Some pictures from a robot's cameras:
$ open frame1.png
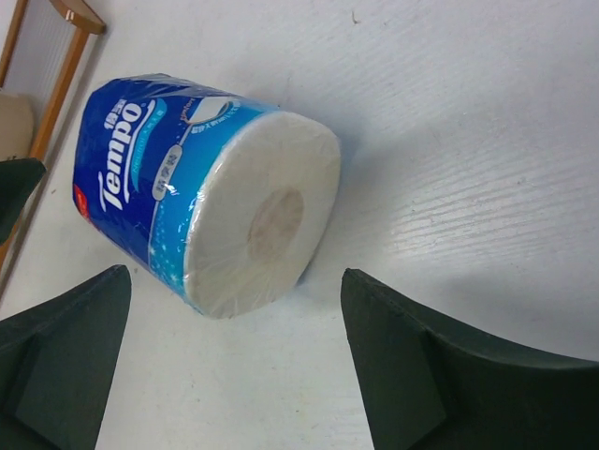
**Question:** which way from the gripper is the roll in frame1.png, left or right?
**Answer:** left

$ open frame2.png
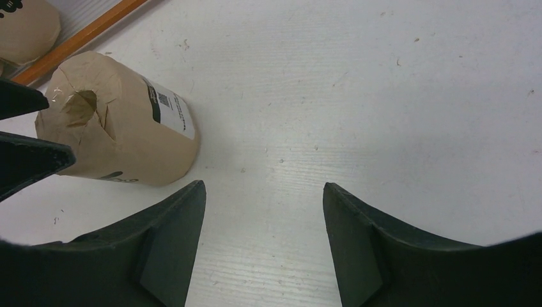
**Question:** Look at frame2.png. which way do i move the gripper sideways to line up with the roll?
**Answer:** left

